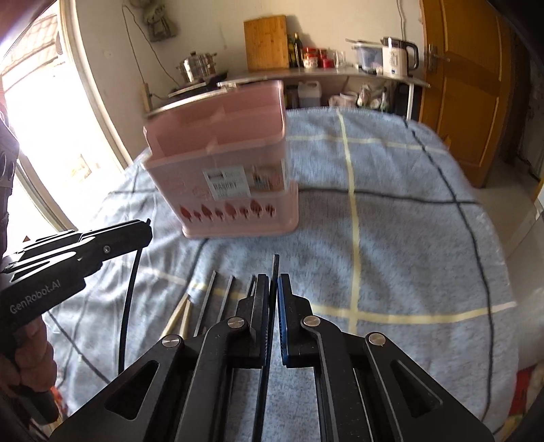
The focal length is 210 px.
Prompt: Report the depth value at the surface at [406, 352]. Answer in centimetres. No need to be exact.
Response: Close to 12 centimetres.

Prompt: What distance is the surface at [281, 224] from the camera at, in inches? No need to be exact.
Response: Around 9 inches.

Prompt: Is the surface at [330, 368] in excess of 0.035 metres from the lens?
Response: Yes

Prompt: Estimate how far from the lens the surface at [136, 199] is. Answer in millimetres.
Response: 338 millimetres or so.

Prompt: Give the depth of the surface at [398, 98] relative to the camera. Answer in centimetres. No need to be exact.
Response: Close to 102 centimetres.

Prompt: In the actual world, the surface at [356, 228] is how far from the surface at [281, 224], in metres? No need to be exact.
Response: My estimate is 0.08 metres.

